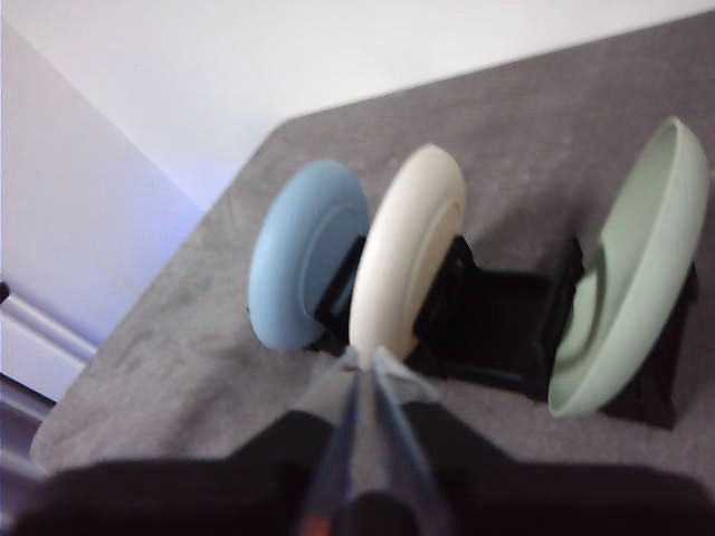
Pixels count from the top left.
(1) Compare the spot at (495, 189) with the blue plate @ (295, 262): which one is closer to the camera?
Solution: blue plate @ (295, 262)
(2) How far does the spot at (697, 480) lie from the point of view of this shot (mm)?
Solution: 313
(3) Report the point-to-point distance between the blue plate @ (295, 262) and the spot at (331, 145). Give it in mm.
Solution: 502
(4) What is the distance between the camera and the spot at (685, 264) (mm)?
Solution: 246
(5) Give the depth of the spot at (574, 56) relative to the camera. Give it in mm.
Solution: 674
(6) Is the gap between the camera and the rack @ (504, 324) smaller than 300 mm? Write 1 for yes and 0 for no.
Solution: 0
